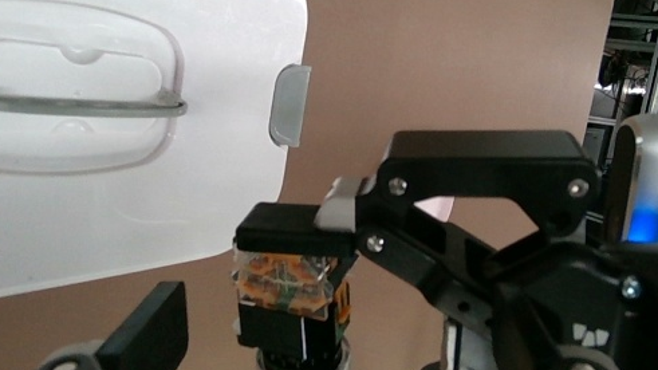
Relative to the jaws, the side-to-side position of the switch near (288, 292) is 2 cm to the left.
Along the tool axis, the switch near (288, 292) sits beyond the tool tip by 2 cm.
